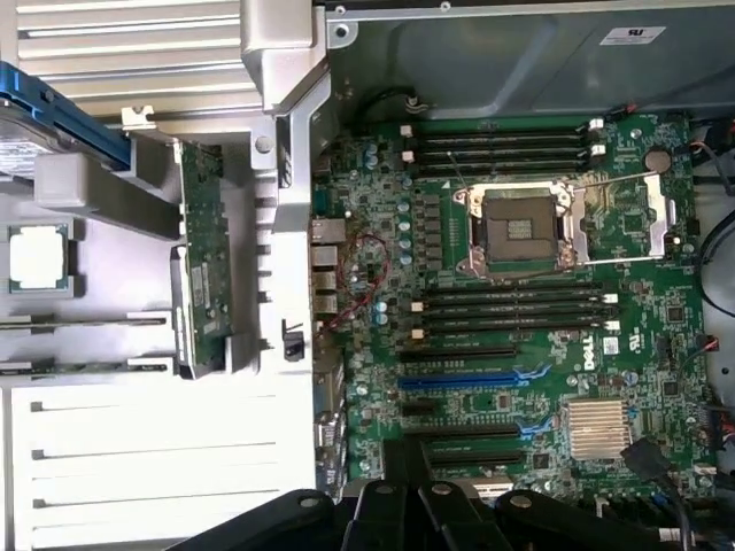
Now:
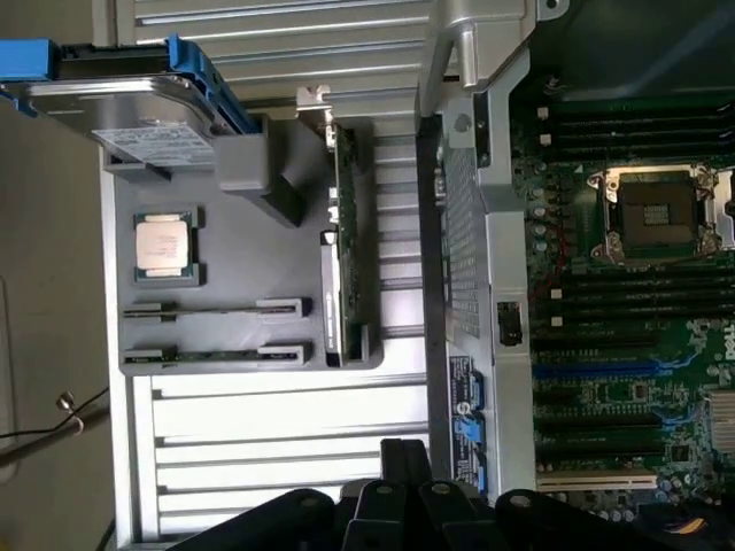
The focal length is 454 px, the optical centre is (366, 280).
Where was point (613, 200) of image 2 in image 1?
[478, 215]
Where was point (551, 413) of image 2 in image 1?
[418, 424]
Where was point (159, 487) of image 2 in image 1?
[35, 500]
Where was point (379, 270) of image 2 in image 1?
[257, 282]
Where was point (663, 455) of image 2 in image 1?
[524, 463]
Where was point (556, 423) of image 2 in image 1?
[422, 433]
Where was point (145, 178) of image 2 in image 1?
[18, 190]
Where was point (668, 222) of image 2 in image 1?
[531, 236]
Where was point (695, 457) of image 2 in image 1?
[555, 464]
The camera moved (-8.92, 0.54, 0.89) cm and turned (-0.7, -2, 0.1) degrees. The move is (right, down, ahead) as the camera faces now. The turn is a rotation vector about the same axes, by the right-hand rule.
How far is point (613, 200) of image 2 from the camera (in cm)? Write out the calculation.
In image 1: (478, 215)
Lens distortion: small
With the camera's turn undone = (478, 215) rotated by (0.7, 2, -0.1) degrees = (495, 208)
Shift in x = 495 − 613 = -118 px
Pixels from centre = 495 − 366 = 129 px
Depth = (focal length × move right − pixels from centre × move ahead) ÷ shift = (454 × (-8.92) − 129 × 0.89) ÷ (-118) = (-4049.68 − 114.81) ÷ (-118) = -4164.49 ÷ (-118) = 35.3 cm
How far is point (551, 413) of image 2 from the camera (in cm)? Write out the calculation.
In image 1: (418, 424)
Lens distortion: small
With the camera's turn undone = (418, 424) rotated by (0.7, 2, -0.1) degrees = (434, 418)
Shift in x = 434 − 551 = -117 px
Pixels from centre = 434 − 366 = 68 px
Depth = (focal length × move right − pixels from centre × move ahead) ÷ shift = (454 × (-8.92) − 68 × 0.89) ÷ (-117) = (-4049.68 − 60.52) ÷ (-117) = -4110.2 ÷ (-117) = 35.1 cm
